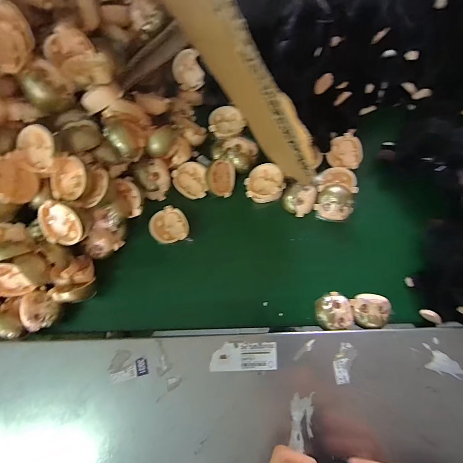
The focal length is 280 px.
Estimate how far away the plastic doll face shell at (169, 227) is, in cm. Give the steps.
Endpoints: (148, 225), (189, 225)
Actual size: about 5.6 cm
Size in pixels = 189 - 148 = 41 px
Distance from the camera = focal length * actual size / size in pixels = 280 * 5.6 / 41 = 38.2 cm
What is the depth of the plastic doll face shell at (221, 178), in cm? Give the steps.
Endpoints: (220, 158), (220, 197)
Actual size: about 5.5 cm
Size in pixels = 197 - 158 = 39 px
Distance from the camera = focal length * actual size / size in pixels = 280 * 5.5 / 39 = 39.5 cm
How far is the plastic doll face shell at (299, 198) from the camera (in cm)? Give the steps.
Endpoints: (281, 199), (316, 199)
Actual size: about 4.9 cm
Size in pixels = 316 - 281 = 35 px
Distance from the camera = focal length * actual size / size in pixels = 280 * 4.9 / 35 = 39.2 cm
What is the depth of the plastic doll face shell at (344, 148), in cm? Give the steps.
Endpoints: (325, 154), (363, 154)
Actual size: about 5.6 cm
Size in pixels = 363 - 325 = 38 px
Distance from the camera = focal length * actual size / size in pixels = 280 * 5.6 / 38 = 41.3 cm
